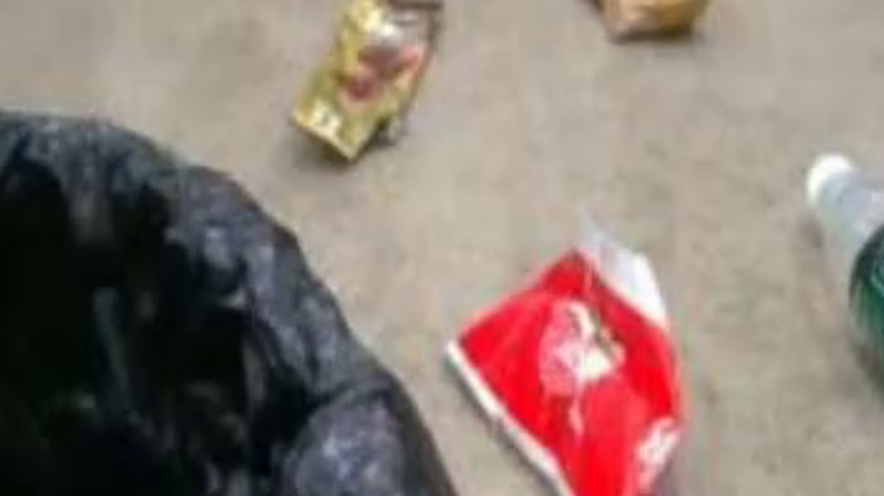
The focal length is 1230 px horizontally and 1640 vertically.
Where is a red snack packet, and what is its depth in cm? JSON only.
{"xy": [572, 363], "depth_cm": 65.0}
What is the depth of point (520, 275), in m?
0.783
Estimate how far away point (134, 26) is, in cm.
106.2
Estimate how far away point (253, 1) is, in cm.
109.2
